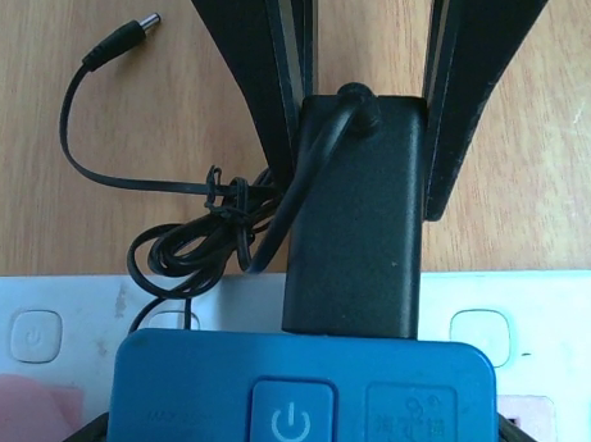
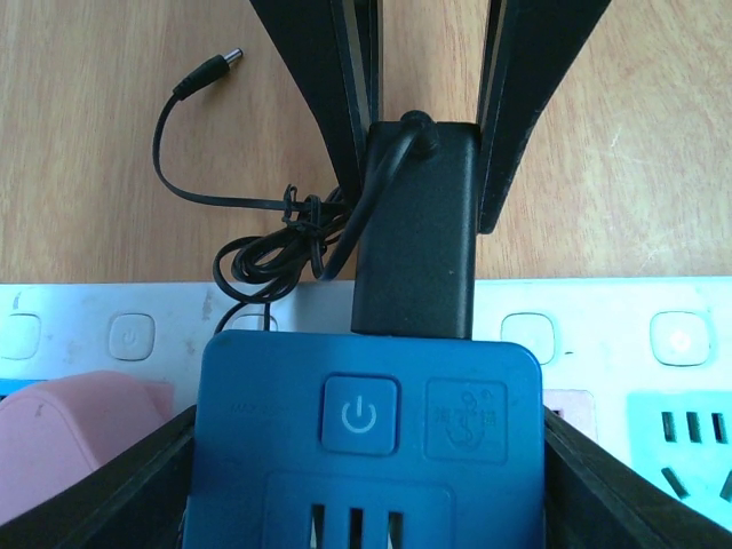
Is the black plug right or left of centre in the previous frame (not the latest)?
left
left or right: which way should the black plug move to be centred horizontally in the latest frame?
right
